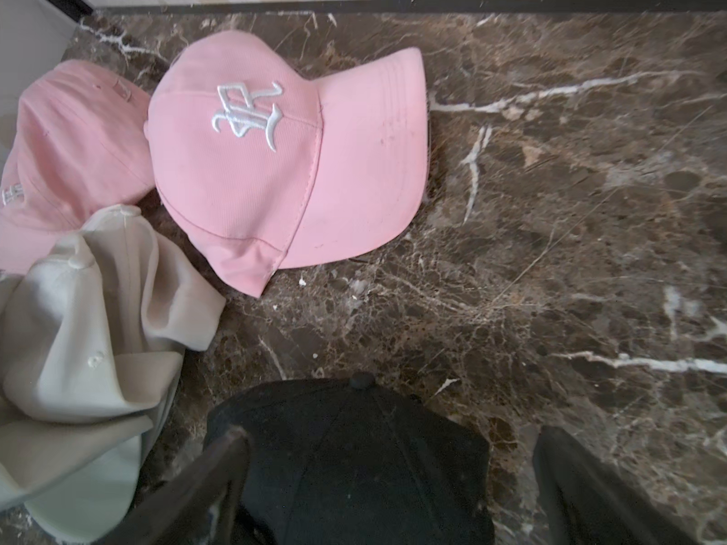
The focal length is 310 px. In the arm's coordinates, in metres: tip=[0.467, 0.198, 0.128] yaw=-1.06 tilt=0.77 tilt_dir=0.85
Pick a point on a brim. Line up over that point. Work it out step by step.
Brim: at (366, 194)
Going straight down, the gripper lands at: (449, 398)
Offset right in the picture ~ -0.048 m
Offset up in the picture ~ 0.128 m
Picture right, in the arm's axes = (cos(yaw), sin(yaw)) = (cos(-1.06), sin(-1.06)) = (0.489, -0.872)
Picture up, in the arm's axes = (-sin(yaw), cos(yaw)) = (0.872, 0.489)
Move = offset right * picture right + offset up * picture up = -0.048 * (0.489, -0.872) + 0.128 * (0.872, 0.489) = (0.088, 0.104) m
New position = tip + move = (0.467, 0.198) + (0.088, 0.104) = (0.555, 0.302) m
Distance to move = sqrt(0.088**2 + 0.104**2) = 0.136 m
Lined up to begin with (within 0.02 m)? 0.136 >= 0.02, so no
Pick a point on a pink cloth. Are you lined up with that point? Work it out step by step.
Pink cloth: at (291, 163)
Going straight down, the gripper lands at: (449, 398)
Offset right in the picture ~ -0.094 m
Offset up in the picture ~ 0.145 m
Picture right, in the arm's axes = (cos(yaw), sin(yaw)) = (cos(-1.06), sin(-1.06)) = (0.489, -0.872)
Picture up, in the arm's axes = (-sin(yaw), cos(yaw)) = (0.872, 0.489)
Move = offset right * picture right + offset up * picture up = -0.094 * (0.489, -0.872) + 0.145 * (0.872, 0.489) = (0.080, 0.153) m
New position = tip + move = (0.467, 0.198) + (0.080, 0.153) = (0.547, 0.351) m
Distance to move = sqrt(0.080**2 + 0.153**2) = 0.173 m
Lined up (within 0.02 m)? 0.173 >= 0.02, so no
